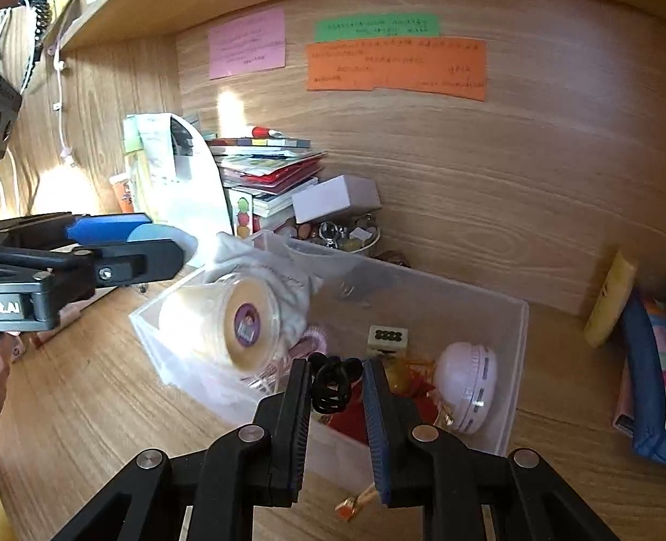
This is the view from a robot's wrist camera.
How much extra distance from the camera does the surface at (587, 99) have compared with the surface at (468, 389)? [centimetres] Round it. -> 3 cm more distance.
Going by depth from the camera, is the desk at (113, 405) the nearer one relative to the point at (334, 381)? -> no
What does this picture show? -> A black gripper holds a small black coiled item over a clear plastic bin of odds and ends on a wooden desk, with a stack of books and papers behind it and colored notes on the wall.
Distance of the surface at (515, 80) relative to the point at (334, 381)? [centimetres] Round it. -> About 31 cm apart.
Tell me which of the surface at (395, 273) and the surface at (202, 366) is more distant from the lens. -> The surface at (395, 273), I'd say.
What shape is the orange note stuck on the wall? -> Roughly a long rectangle
